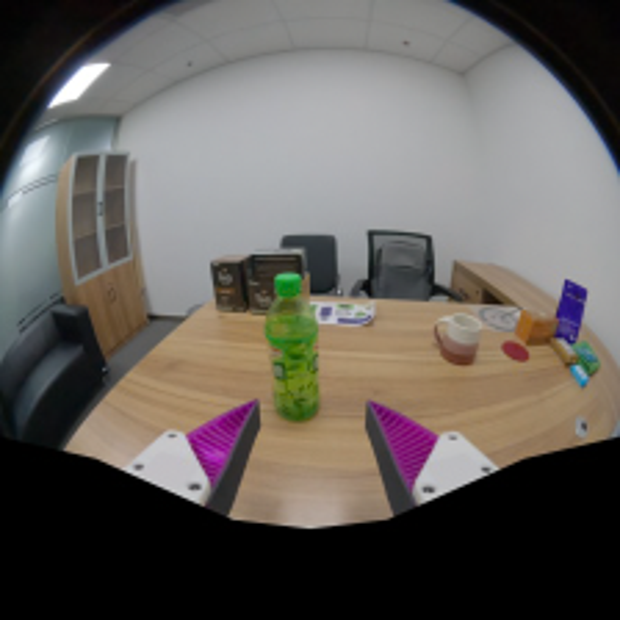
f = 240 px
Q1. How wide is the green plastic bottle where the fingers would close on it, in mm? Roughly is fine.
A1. 54

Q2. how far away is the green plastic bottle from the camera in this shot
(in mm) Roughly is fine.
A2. 269

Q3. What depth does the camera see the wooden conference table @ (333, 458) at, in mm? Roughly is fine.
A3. 258

